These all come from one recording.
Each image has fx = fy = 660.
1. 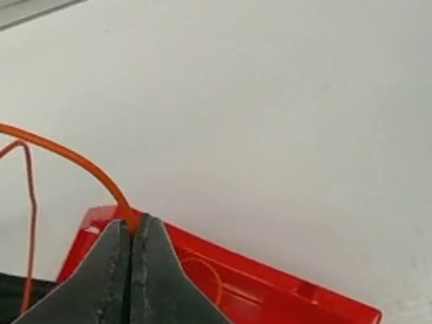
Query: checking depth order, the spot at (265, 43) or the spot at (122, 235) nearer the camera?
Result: spot at (122, 235)
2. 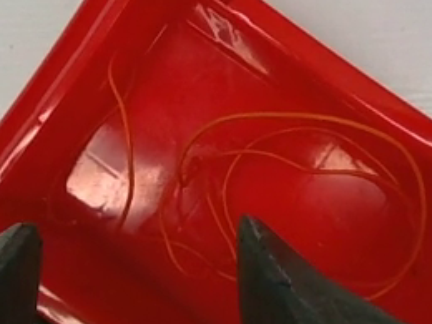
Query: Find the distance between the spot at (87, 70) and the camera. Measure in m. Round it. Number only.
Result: 0.24
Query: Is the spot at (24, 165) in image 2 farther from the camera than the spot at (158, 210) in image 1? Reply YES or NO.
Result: NO.
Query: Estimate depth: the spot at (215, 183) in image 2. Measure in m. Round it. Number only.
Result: 0.27
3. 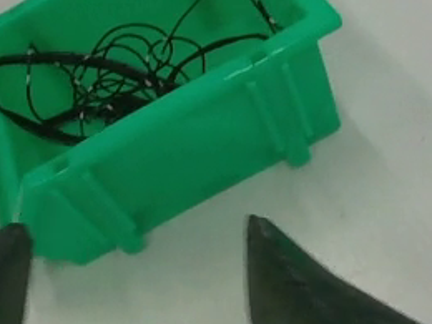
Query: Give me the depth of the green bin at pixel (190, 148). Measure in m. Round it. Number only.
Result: 0.28
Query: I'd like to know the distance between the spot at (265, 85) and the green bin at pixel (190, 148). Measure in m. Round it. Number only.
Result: 0.04
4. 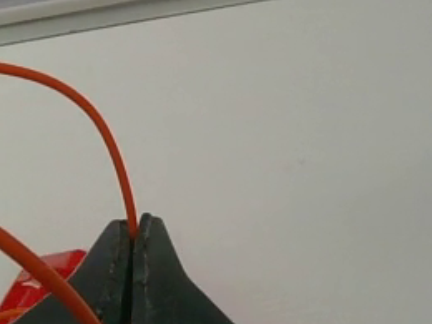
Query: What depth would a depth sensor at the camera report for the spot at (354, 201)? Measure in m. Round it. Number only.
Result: 0.38
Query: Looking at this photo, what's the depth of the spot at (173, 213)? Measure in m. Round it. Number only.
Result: 0.38
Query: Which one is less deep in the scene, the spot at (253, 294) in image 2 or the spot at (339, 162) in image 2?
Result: spot at (253, 294) in image 2
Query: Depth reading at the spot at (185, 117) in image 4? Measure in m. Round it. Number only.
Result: 0.42
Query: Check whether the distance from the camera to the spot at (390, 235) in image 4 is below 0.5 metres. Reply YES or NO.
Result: YES.
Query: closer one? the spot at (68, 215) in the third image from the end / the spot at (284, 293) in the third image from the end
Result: spot at (284, 293) in the third image from the end
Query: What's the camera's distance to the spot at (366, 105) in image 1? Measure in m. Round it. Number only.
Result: 0.43
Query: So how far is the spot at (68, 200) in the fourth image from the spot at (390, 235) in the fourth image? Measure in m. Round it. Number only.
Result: 0.18
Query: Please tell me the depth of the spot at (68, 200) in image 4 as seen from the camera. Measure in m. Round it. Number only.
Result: 0.38
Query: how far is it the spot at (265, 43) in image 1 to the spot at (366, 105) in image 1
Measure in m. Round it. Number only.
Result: 0.08
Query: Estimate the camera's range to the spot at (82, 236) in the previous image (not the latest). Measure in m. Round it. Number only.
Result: 0.30
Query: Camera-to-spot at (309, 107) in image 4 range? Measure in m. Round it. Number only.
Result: 0.42
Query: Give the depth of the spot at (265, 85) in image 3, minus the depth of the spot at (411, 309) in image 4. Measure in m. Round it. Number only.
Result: -0.08
